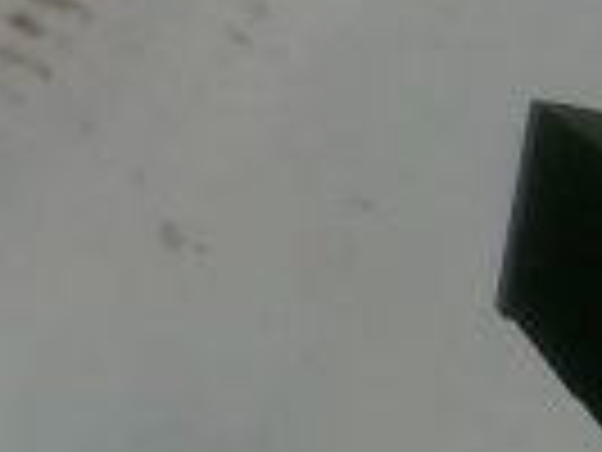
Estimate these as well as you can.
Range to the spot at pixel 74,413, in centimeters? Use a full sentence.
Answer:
The camera sees the spot at pixel 74,413 at a depth of 30.9 cm.
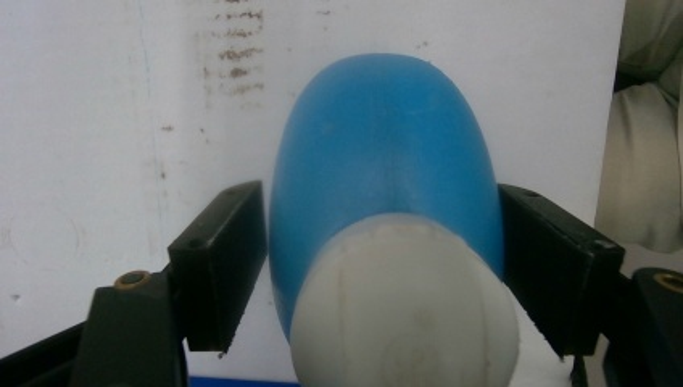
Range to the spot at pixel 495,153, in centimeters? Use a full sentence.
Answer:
The camera sees the spot at pixel 495,153 at a depth of 22.8 cm.
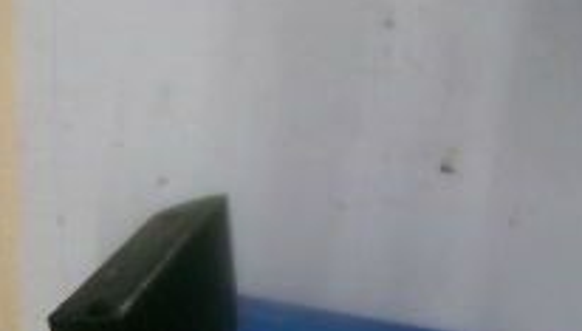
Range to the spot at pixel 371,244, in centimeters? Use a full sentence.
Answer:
The camera sees the spot at pixel 371,244 at a depth of 31.5 cm.
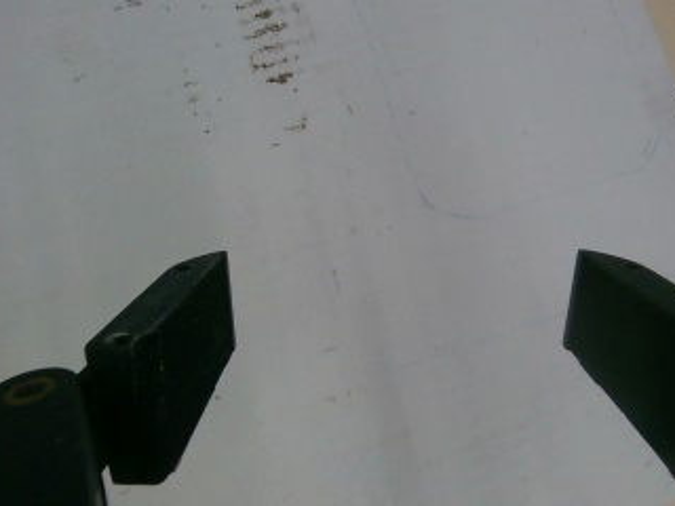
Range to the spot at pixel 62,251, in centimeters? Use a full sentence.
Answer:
The camera sees the spot at pixel 62,251 at a depth of 26.2 cm.
